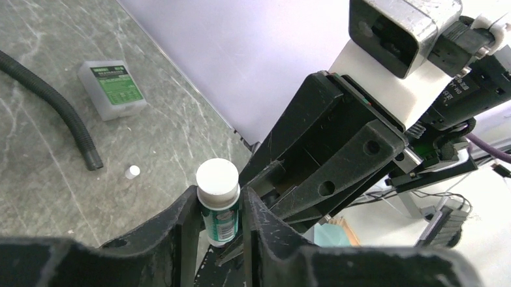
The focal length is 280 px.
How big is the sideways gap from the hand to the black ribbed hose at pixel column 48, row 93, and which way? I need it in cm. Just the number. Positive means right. -29.7
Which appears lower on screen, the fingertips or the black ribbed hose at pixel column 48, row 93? the fingertips
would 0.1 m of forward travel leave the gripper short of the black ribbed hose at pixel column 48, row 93 yes
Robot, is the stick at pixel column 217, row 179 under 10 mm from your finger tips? no
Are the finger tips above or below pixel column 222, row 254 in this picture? above
